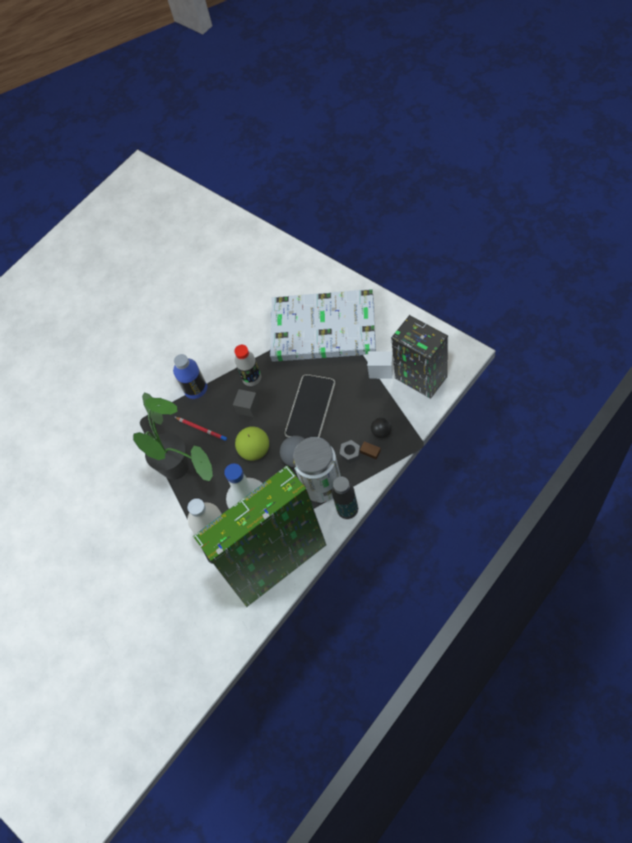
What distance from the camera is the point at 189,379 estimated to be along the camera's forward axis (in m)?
1.794

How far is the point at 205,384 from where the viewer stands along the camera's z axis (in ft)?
6.093

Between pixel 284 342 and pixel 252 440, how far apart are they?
0.876 feet

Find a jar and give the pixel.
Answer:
(316,468)

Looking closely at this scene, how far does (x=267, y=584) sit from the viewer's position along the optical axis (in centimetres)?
161.2

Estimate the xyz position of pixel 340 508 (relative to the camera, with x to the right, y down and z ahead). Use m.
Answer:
(0.047, 0.169, 1.638)

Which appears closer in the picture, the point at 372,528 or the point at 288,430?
the point at 288,430

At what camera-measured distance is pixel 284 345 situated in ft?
6.135

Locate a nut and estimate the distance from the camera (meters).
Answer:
[346,447], 1.748 meters

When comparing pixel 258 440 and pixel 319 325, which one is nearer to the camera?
pixel 258 440

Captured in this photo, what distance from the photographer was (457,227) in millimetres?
2818

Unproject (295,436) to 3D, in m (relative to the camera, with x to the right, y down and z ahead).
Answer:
(-0.041, 0.031, 1.724)

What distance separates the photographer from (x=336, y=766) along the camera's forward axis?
2.096 m

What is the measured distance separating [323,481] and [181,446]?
1.042ft

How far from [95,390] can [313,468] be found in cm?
61.4

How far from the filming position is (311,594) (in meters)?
2.305

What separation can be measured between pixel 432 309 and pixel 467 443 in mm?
486

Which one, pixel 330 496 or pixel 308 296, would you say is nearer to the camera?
pixel 330 496

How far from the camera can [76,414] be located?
188.5 cm
